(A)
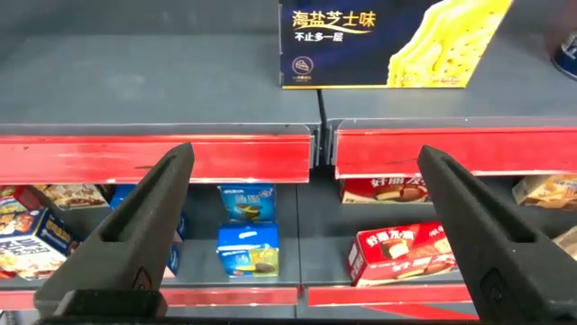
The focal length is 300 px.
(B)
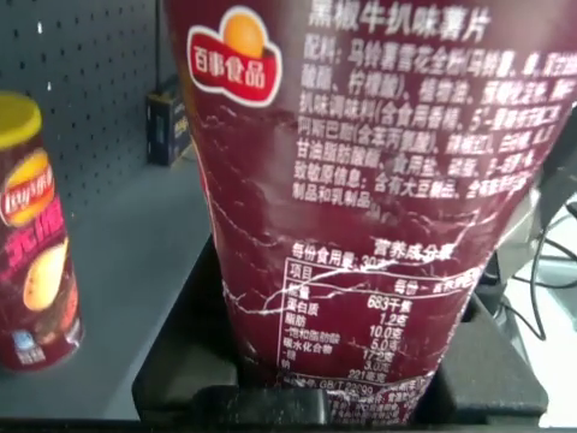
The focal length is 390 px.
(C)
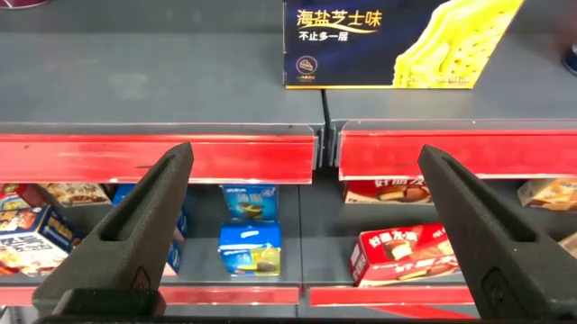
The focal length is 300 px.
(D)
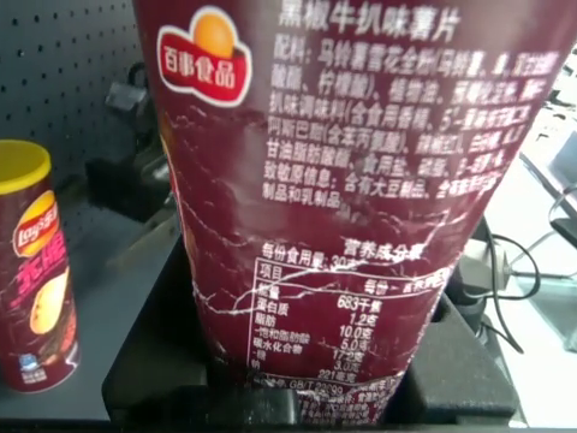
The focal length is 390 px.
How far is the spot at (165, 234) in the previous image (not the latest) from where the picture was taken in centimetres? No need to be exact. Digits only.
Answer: 9
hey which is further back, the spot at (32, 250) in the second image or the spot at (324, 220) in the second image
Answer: spot at (32, 250) in the second image
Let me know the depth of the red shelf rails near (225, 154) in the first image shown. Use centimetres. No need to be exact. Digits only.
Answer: 24
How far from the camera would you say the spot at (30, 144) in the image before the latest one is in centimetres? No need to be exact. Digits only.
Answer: 23
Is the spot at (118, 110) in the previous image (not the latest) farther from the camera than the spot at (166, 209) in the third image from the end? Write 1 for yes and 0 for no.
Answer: 0
